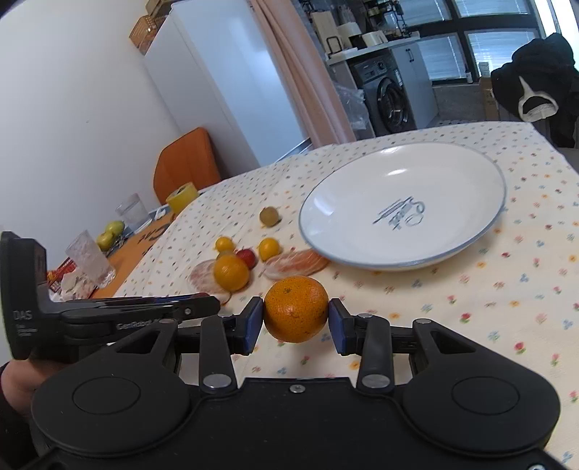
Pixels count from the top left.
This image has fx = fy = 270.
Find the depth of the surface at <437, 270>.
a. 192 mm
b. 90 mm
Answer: a. 192 mm
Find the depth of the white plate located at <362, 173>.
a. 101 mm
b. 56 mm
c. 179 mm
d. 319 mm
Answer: d. 319 mm
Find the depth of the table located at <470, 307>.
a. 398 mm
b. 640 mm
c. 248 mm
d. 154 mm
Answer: d. 154 mm
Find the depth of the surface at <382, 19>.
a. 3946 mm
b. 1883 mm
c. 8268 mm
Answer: b. 1883 mm
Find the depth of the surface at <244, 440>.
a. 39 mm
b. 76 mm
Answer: a. 39 mm
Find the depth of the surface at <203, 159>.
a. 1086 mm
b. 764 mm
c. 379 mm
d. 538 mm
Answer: a. 1086 mm
